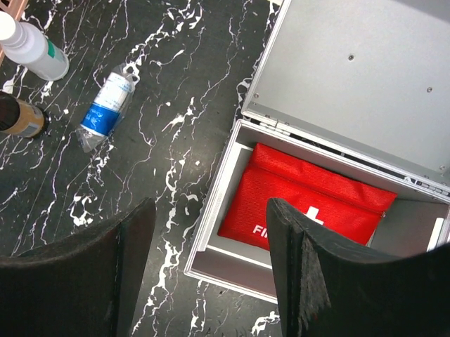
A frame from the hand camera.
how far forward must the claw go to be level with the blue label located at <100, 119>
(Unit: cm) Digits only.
19.1
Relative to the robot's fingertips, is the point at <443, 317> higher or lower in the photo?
Lower.
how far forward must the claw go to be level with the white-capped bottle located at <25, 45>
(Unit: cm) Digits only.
21.1
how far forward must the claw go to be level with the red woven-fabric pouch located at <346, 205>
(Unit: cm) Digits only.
10.0
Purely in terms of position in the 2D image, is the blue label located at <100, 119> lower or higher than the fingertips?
Higher.
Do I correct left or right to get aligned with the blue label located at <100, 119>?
left
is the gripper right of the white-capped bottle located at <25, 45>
Yes.
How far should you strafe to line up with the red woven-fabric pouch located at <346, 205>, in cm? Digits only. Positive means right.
15.9
